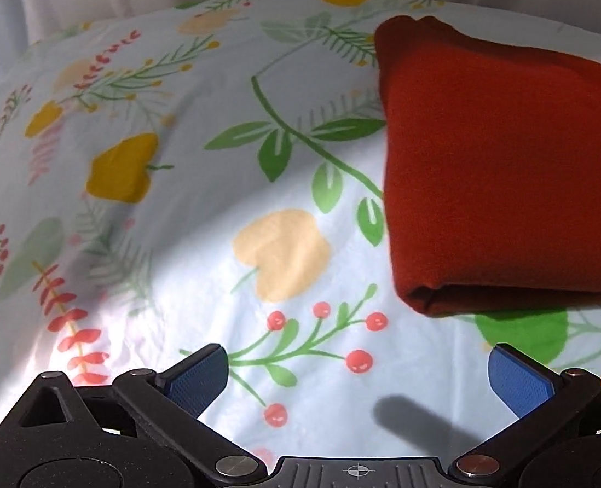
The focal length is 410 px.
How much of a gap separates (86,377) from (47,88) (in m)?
0.391

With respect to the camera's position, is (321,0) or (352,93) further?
(321,0)

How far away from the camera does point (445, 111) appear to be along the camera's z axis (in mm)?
220

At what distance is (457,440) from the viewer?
176mm

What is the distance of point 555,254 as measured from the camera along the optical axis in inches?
6.87

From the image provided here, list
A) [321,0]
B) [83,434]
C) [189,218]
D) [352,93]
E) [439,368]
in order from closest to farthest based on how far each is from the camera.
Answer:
1. [83,434]
2. [439,368]
3. [189,218]
4. [352,93]
5. [321,0]

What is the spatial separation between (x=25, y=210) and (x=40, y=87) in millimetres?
230

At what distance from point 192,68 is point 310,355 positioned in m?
0.313

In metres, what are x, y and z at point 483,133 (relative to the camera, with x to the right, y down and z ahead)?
(0.102, -0.064, 0.210)

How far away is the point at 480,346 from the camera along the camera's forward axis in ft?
0.655

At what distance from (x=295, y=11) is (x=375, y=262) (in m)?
0.326

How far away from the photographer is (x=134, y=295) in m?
0.252

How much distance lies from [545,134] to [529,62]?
0.338ft

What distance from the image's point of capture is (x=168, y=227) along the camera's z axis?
27.7cm

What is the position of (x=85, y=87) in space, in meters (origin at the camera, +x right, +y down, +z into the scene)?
(-0.253, -0.177, 0.399)

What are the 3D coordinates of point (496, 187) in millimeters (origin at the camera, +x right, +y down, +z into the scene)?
(101, -30, 194)

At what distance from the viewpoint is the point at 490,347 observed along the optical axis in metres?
0.198

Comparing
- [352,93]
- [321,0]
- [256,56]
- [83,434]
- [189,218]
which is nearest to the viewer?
[83,434]

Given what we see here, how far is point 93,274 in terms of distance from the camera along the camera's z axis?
26.4 cm

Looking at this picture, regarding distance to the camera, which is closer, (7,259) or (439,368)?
(439,368)

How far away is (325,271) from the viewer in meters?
0.240

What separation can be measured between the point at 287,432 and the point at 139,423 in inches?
5.09

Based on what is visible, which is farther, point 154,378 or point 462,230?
point 462,230
